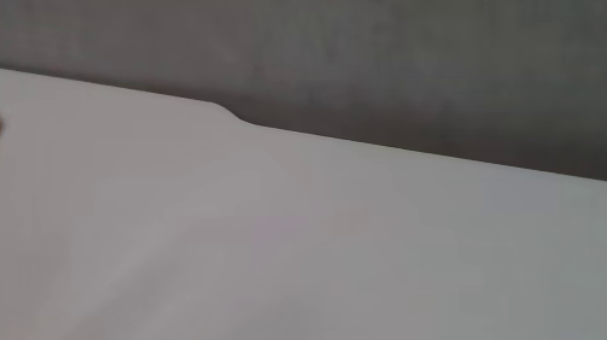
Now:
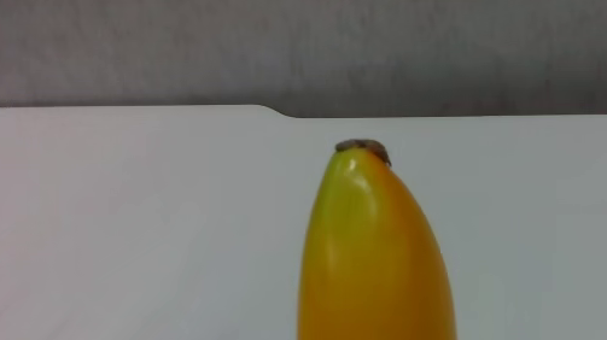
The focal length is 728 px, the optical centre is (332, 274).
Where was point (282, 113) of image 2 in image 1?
[238, 117]
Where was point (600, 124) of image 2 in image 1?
[532, 180]
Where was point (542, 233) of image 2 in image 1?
[458, 278]
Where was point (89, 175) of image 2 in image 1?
[36, 149]
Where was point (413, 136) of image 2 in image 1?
[358, 162]
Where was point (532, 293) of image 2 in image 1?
[437, 336]
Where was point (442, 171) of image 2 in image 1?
[378, 202]
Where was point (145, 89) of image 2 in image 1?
[107, 70]
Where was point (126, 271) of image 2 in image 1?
[54, 254]
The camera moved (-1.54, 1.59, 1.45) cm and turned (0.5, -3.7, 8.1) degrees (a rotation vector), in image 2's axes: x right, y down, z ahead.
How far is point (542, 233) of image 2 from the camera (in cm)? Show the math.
Same point in image 1: (458, 278)
Lens distortion: small
Corrected for the turn = (458, 278) rotated by (-0.5, 3.7, -8.1) degrees = (507, 263)
Shift in x = 507 − 542 = -35 px
Pixels from centre = 507 − 332 = 175 px
Depth = (focal length × move right − pixels from centre × move ahead) ÷ shift = (728 × (-1.54) − 175 × 1.45) ÷ (-35) = (-1121.12 − 253.75) ÷ (-35) = -1374.87 ÷ (-35) = 39.3 cm
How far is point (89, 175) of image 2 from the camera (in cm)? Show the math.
Same point in image 1: (36, 149)
Lens distortion: small
Corrected for the turn = (36, 149) rotated by (-0.5, 3.7, -8.1) degrees = (76, 197)
Shift in y = 197 − 175 = 22 px
Pixels from centre = 197 − 274 = -77 px
Depth = (focal length × move down − pixels from centre × move ahead) ÷ shift = (728 × 1.59 − (-77) × 1.45) ÷ 22 = (1157.52 − (-111.65)) ÷ 22 = 1269.17 ÷ 22 = 57.7 cm
